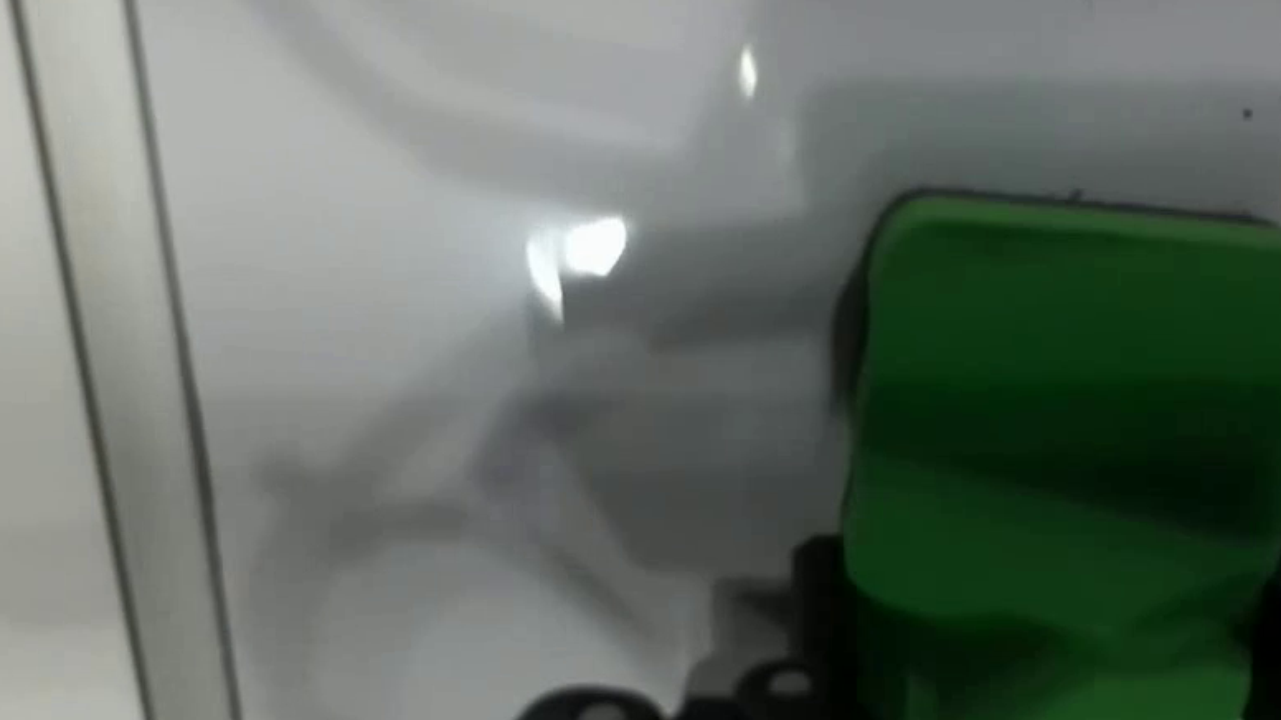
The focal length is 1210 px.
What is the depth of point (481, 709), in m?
0.175
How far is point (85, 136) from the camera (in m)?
0.143
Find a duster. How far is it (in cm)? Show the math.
Position in the image: (1093, 464)
Edge pixels: (847, 466), (1267, 582)
Size in pixels = sqrt((1267 - 847)^2 + (582 - 466)^2) = 436 px
Actual size: about 5.4 cm
Distance = focal length * actual size / size in pixels = 1210 * 5.4 / 436 = 15.0 cm
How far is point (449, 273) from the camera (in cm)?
15.1
